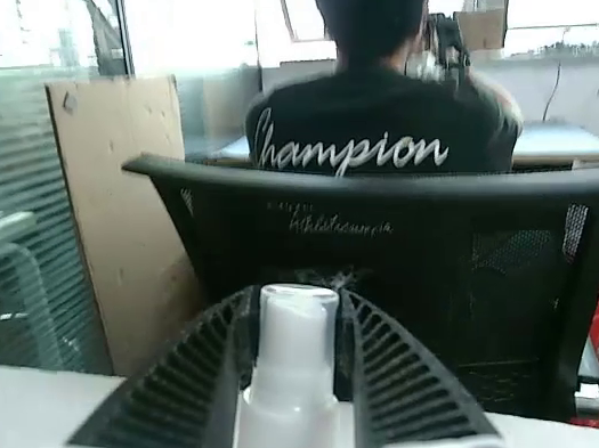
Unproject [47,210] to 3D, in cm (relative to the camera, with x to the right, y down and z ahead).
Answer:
(-52.4, -2.8, 110.2)

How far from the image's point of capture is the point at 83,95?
1046 mm

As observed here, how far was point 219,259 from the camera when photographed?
588 mm

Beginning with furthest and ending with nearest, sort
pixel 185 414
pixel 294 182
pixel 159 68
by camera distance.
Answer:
pixel 159 68 > pixel 294 182 > pixel 185 414

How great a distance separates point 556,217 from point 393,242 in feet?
0.459

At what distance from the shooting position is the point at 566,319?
50.3 centimetres

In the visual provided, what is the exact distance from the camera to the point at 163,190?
22.15 inches

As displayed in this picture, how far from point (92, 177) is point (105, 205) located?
6.7cm

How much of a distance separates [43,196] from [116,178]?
0.146 m

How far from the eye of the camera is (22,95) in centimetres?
102.7

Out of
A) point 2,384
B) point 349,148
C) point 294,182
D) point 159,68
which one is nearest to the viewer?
point 294,182

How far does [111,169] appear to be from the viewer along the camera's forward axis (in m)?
1.121

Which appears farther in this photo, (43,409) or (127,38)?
(127,38)

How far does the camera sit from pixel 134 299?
47.04 inches

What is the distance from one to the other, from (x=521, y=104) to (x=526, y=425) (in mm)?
1621

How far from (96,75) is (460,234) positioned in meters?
1.003

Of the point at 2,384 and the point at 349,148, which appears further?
the point at 349,148

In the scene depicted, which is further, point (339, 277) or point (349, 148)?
point (349, 148)

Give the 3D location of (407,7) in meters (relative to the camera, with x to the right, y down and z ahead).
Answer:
(0.155, -0.310, 0.737)

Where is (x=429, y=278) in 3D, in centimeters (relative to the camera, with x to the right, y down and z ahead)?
(12.8, 5.4, 49.9)

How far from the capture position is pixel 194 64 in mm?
1509

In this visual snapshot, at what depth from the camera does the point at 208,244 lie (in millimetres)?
580

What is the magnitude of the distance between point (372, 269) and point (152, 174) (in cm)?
23.6
